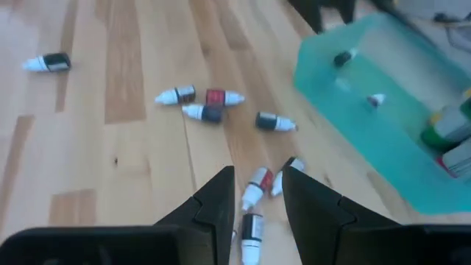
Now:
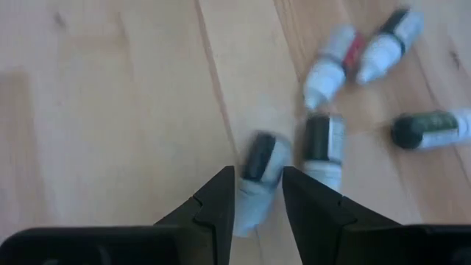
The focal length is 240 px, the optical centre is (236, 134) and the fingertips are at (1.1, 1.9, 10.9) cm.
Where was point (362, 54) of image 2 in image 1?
[273, 180]
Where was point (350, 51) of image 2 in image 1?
[264, 180]
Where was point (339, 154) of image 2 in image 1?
[259, 236]
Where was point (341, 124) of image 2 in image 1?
[260, 219]
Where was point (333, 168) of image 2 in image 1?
[255, 244]
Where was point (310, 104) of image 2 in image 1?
[244, 208]
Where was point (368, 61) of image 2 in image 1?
[275, 185]
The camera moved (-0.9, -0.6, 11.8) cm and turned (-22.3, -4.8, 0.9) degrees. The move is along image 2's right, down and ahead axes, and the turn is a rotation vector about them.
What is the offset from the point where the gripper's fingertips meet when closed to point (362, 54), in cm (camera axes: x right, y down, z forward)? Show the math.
In image 1: (273, 180)
Lens distortion: small
Without the rotation = (273, 180) rotated by (22.3, 4.8, -0.9) degrees = (294, 85)
Shift in x = 294 - 362 = -68 px
Pixels from centre = 294 - 236 = 58 px
Depth = (focal length · move right - pixels from centre · move ahead) / shift = (240 · (-0.9) - 58 · 11.8) / (-68) = (-216 - 684.4) / (-68) = -900.4 / (-68) = 13.2 cm
Right of the camera = (x - centre x) · depth / focal length = (362 - 236) · 13.2 / 240 = 6.9 cm
Down from the camera = (y - centre y) · depth / focal length = (54 - 134) · 13.2 / 240 = -4.4 cm
From the fingertips = (right, down, depth) - fingertips = (6.9, -4.4, 13.2) - (1.1, 1.9, 10.9) = (5.8, -6.3, 2.3) cm
Between the fingers? no
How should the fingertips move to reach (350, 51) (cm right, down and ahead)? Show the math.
In image 1: (264, 180)
Lens distortion: small
Without the rotation = (264, 180) rotated by (22.3, 4.8, -0.9) degrees = (285, 85)
Shift in x = 285 - 350 = -65 px
Pixels from centre = 285 - 236 = 49 px
Depth = (focal length · move right - pixels from centre · move ahead) / shift = (240 · (-0.9) - 49 · 11.8) / (-65) = (-216 - 578.2) / (-65) = -794.2 / (-65) = 12.2 cm
Right of the camera = (x - centre x) · depth / focal length = (350 - 236) · 12.2 / 240 = 5.8 cm
Down from the camera = (y - centre y) · depth / focal length = (51 - 134) · 12.2 / 240 = -4.2 cm
From the fingertips = (right, down, depth) - fingertips = (5.8, -4.2, 12.2) - (1.1, 1.9, 10.9) = (4.7, -6.1, 1.3) cm
Between the fingers? no
